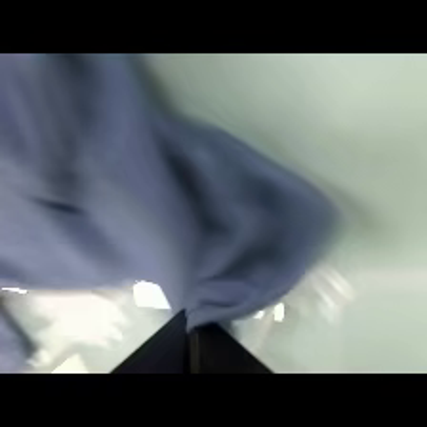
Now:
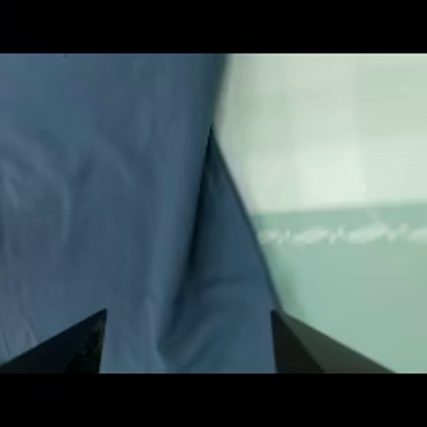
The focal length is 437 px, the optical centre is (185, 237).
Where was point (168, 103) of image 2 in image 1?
out of view
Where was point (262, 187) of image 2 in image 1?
out of view
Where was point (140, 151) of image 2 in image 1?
out of view
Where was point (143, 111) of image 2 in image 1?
out of view
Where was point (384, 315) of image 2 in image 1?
out of view
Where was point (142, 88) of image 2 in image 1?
out of view
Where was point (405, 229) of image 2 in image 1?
out of view
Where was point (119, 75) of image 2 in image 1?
out of view
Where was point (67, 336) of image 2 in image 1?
on the gripper
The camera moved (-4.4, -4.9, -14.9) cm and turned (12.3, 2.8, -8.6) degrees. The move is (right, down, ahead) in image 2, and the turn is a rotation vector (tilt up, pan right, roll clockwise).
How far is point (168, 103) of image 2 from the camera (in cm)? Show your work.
In image 1: out of view, so can't triangulate
Depth ~ 33.5 cm
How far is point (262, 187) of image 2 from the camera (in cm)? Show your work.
In image 1: out of view, so can't triangulate
Depth ~ 30.7 cm
